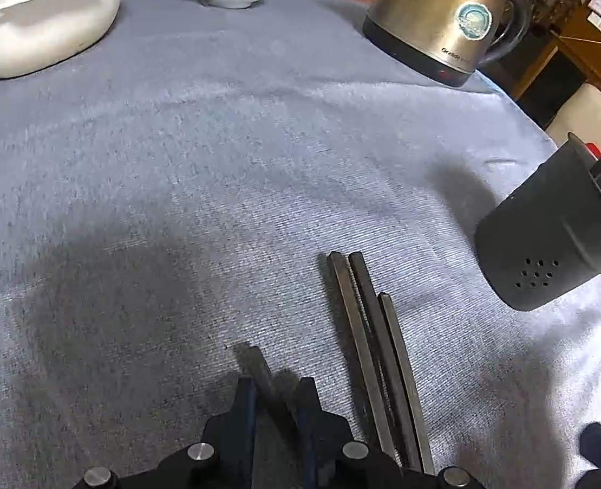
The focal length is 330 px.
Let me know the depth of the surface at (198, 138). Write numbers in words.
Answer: one hundred eighty-three millimetres
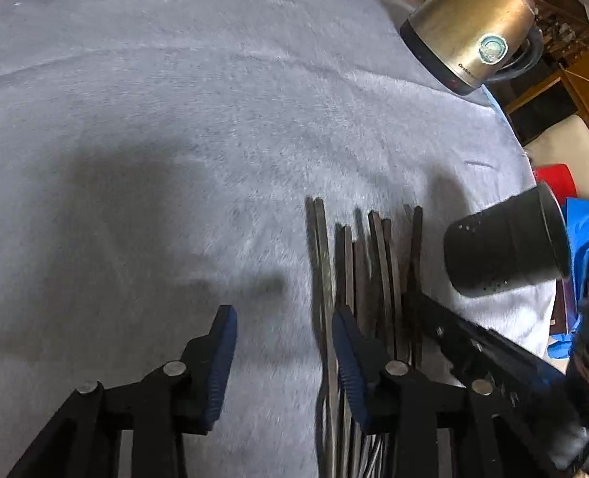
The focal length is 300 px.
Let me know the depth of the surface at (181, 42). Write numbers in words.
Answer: one hundred eighty-five millimetres
